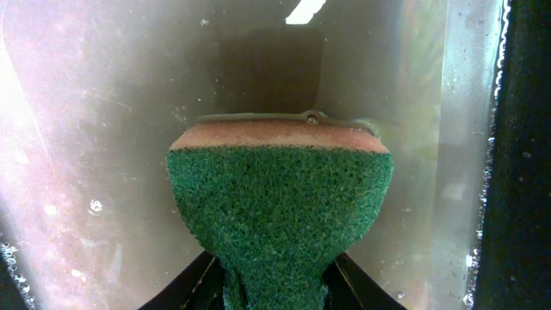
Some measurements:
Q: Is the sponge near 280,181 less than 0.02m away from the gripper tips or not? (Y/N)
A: N
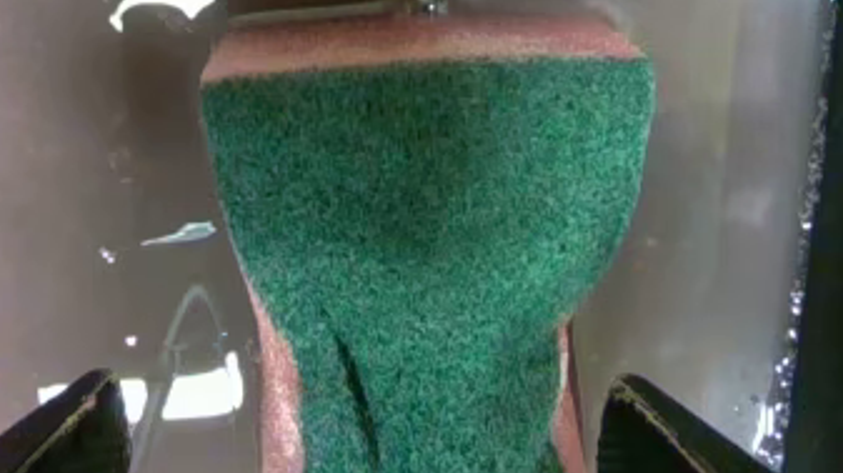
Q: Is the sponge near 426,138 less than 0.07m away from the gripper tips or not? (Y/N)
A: Y
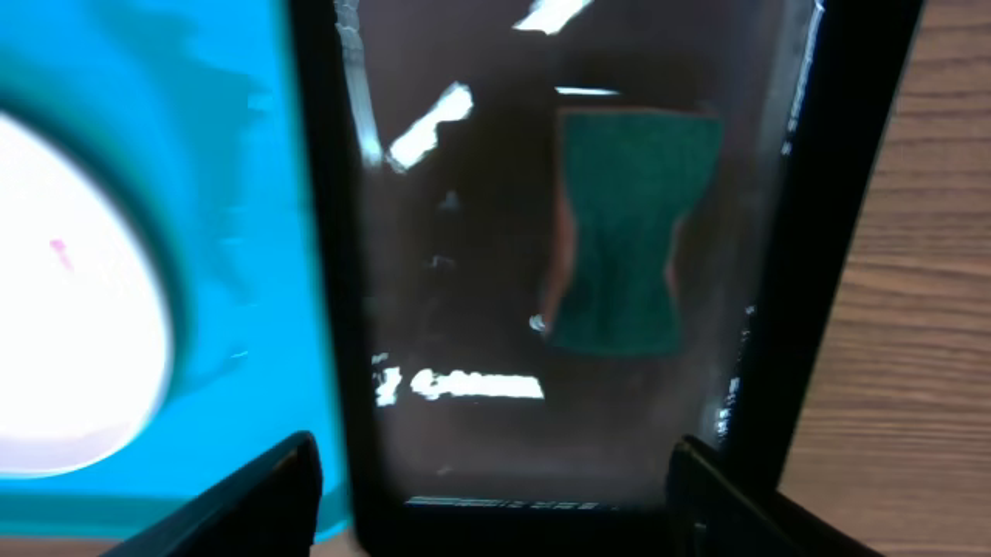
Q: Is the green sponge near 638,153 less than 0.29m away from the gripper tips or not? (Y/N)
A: Y
